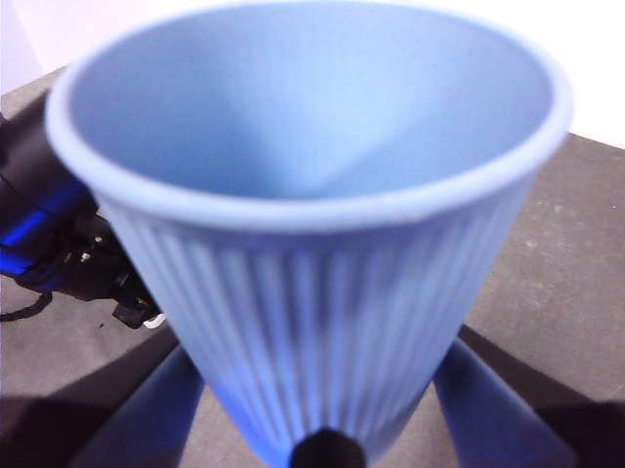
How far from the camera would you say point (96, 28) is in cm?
101.1

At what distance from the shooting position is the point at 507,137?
76mm

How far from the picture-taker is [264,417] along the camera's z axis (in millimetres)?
86

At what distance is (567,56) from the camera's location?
0.628m

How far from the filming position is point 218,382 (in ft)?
0.279

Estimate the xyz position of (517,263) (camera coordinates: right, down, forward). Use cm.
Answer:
(23.0, 3.7, 51.8)

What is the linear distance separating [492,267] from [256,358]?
19.38 inches

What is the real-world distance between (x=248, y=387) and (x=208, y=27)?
0.242 feet

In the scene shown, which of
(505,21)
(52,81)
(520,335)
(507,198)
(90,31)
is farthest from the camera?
(90,31)

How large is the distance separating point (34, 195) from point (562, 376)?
1.509 ft

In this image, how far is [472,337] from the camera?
11.0 centimetres

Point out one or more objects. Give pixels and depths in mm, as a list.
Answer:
- cup [312,195]: 122 mm

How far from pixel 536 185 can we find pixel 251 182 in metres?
0.593

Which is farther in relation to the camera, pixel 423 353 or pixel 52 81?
pixel 52 81

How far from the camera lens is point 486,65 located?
0.270 feet

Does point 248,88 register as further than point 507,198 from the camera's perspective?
Yes

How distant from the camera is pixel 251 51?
0.101m

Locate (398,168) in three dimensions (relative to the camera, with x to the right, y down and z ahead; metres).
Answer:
(0.019, -0.016, 0.108)
